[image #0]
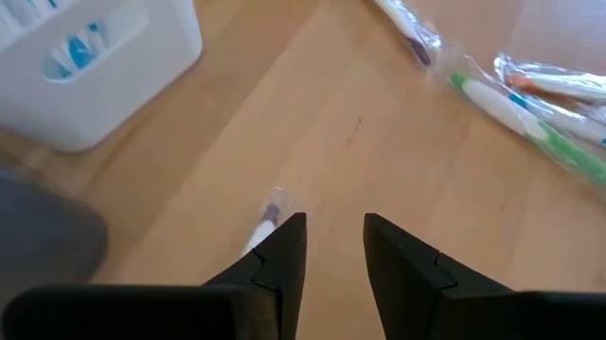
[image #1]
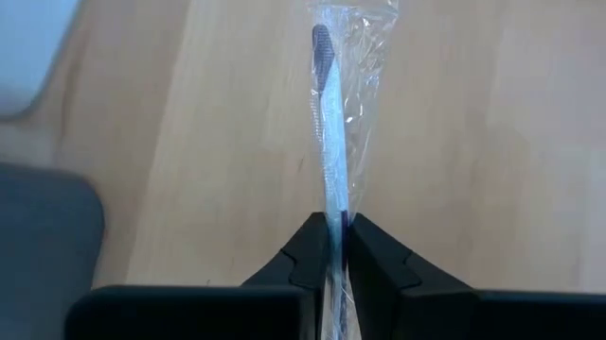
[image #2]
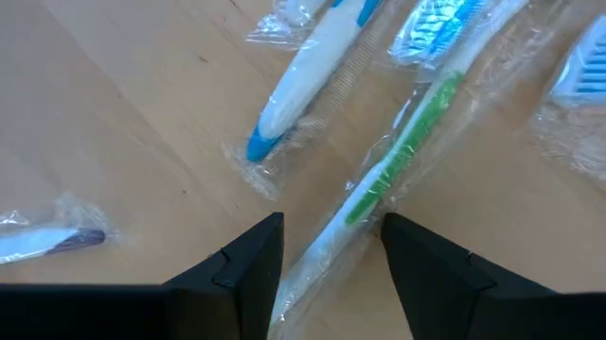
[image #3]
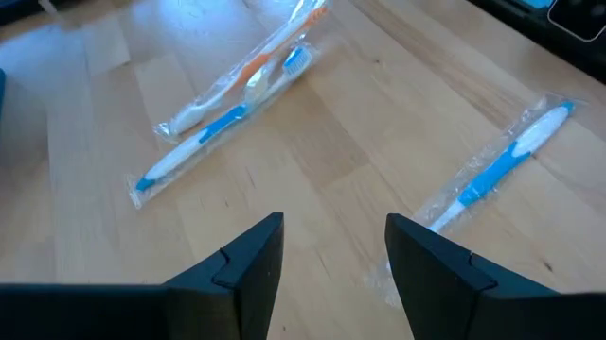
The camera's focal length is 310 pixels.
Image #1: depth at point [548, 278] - 12.2 cm
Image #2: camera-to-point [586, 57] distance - 8.7 cm
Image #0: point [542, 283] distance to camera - 17.1 cm
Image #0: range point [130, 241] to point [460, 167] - 20.4 cm
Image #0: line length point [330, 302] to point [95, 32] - 17.9 cm
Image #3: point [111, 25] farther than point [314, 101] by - 10.9 cm
